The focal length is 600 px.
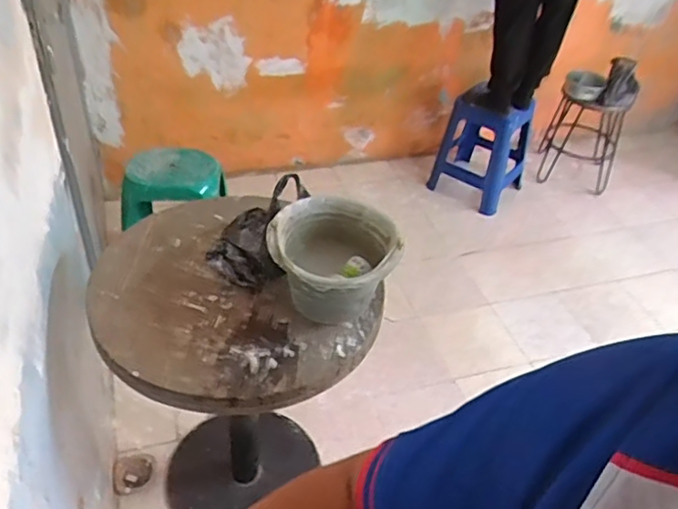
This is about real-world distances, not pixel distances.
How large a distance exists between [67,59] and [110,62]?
21.6cm

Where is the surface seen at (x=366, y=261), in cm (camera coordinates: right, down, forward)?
(5.5, 1.3, 117.8)

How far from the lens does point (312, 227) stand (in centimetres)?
121.2

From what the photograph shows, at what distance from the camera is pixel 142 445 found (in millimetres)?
1800

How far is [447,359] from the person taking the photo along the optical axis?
6.970 ft

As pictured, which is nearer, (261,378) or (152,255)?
(261,378)

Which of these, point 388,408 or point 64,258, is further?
point 388,408

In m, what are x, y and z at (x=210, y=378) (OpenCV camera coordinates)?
(-0.226, 0.216, 1.048)

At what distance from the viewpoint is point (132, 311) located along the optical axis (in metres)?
1.144

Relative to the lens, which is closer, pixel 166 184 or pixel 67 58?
pixel 166 184

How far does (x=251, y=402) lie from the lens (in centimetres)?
104.6

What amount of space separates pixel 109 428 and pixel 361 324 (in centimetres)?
108.4

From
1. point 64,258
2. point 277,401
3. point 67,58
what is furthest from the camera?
point 67,58

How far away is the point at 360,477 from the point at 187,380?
26.95 inches

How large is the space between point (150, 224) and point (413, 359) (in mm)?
1120

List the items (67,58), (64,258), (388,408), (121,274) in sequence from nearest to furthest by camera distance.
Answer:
1. (121,274)
2. (64,258)
3. (388,408)
4. (67,58)

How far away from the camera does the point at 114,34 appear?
2.492 metres

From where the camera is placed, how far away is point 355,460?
1.450 ft

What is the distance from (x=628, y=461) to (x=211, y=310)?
101.9cm

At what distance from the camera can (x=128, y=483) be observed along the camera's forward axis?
1.698m

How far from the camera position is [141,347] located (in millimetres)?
1084

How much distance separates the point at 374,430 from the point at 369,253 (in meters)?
0.854

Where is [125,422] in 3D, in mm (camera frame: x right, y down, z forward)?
(-666, 524, 1864)
